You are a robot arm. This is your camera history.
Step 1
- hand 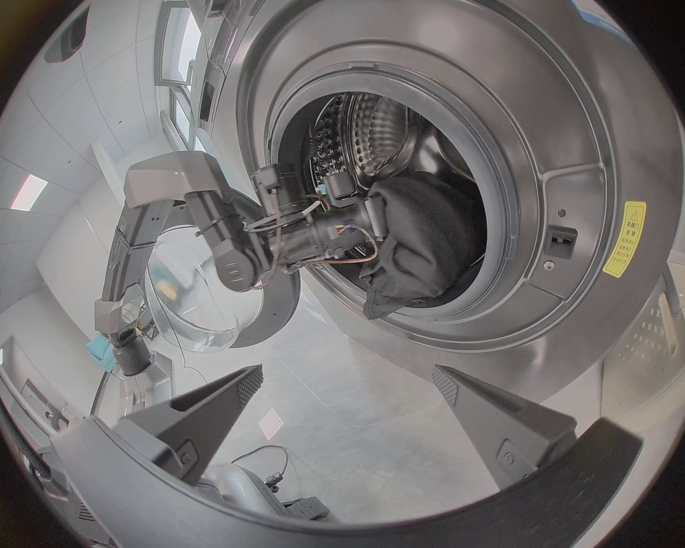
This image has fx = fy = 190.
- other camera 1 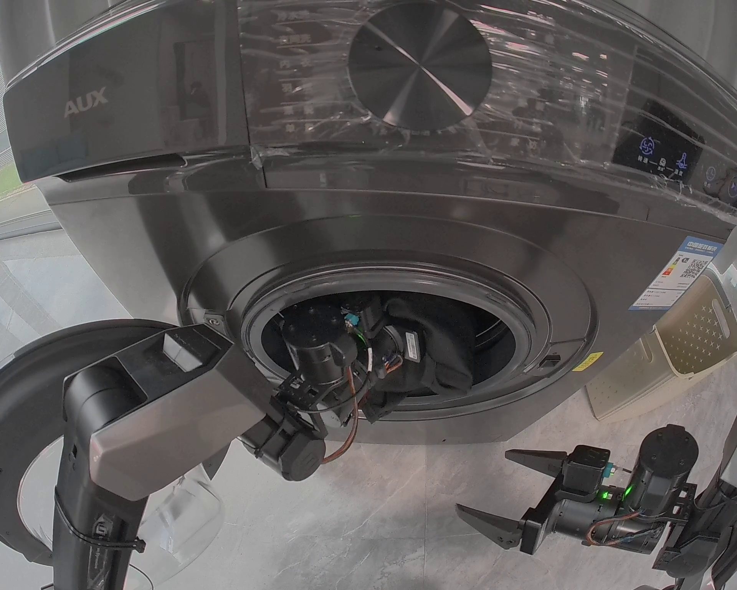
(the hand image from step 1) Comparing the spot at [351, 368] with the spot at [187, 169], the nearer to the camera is the spot at [187, 169].
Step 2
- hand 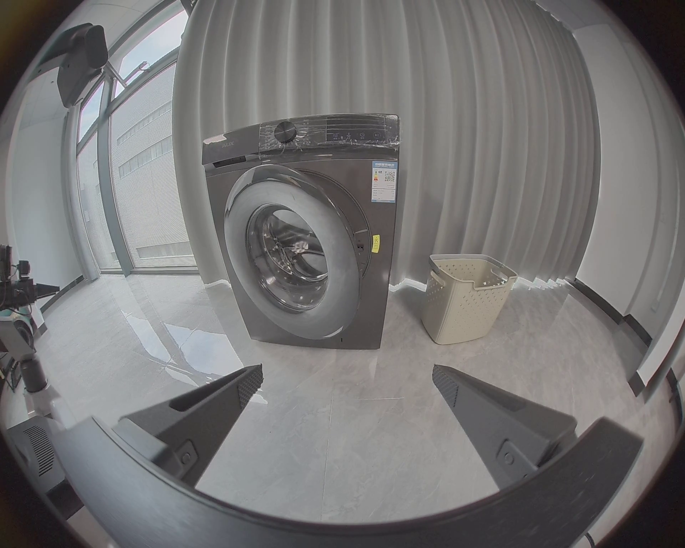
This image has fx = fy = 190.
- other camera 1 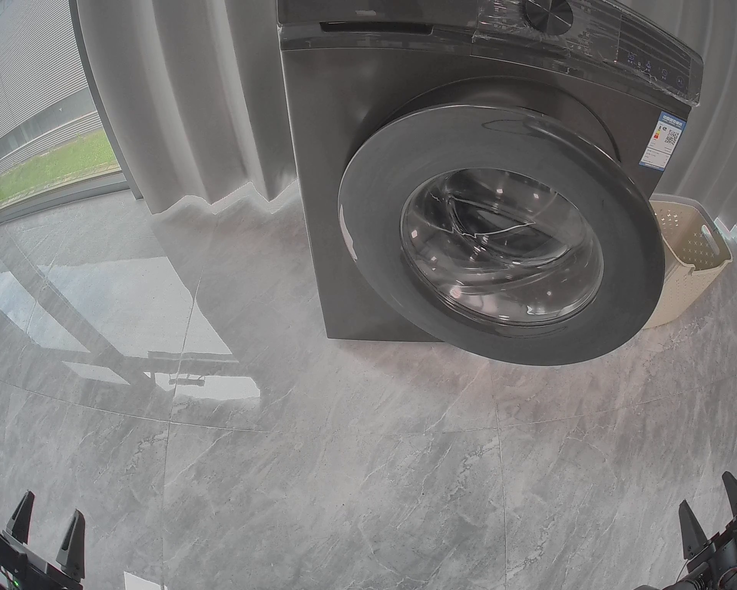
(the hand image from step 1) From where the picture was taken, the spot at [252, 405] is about 23 inches away.
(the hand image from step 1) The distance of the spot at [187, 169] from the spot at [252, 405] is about 30 inches.
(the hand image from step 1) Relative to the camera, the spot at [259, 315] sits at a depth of 16 inches.
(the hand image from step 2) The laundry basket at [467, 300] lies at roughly 25 inches from the camera.
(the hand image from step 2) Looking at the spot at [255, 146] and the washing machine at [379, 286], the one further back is the washing machine at [379, 286].
